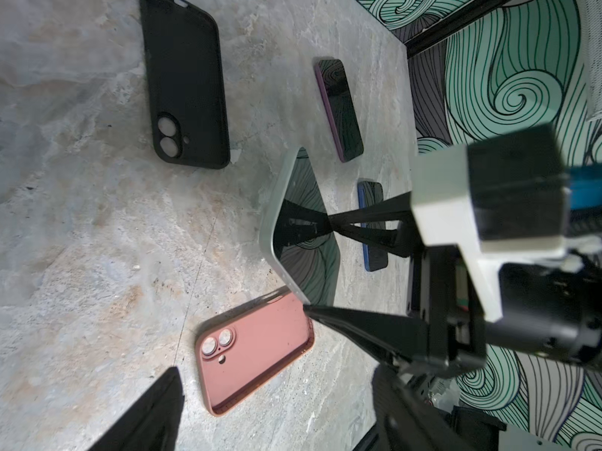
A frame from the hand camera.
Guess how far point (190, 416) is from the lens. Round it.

0.21 m

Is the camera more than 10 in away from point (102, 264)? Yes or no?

No

